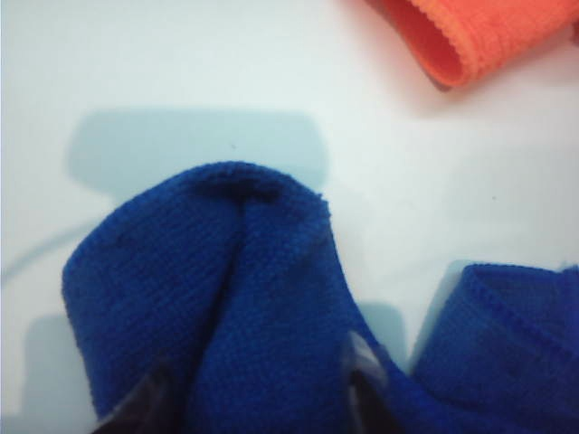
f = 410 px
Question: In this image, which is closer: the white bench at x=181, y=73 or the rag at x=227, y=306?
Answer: rag

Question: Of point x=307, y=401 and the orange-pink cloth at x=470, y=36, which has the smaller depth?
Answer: point x=307, y=401

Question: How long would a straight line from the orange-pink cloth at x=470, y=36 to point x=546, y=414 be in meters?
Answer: 0.113

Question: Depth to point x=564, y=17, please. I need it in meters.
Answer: 0.137

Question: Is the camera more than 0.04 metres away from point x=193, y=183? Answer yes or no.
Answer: yes

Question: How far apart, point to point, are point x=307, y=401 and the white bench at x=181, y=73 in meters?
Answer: 0.110

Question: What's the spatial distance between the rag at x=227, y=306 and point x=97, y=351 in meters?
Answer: 0.033

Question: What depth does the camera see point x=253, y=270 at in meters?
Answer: 0.109

